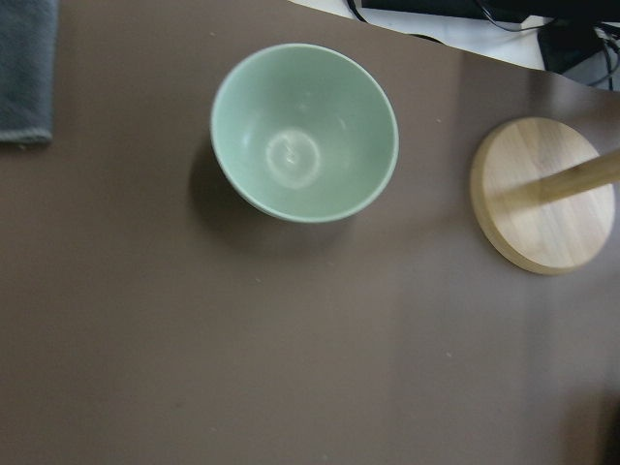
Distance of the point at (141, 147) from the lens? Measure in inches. 13.0 in
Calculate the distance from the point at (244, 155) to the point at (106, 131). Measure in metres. 0.101 m
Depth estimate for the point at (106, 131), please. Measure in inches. 12.8 in
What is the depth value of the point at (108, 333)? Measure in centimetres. 31.1 cm
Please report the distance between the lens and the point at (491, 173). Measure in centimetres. 39.7 cm
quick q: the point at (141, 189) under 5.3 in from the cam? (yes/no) no
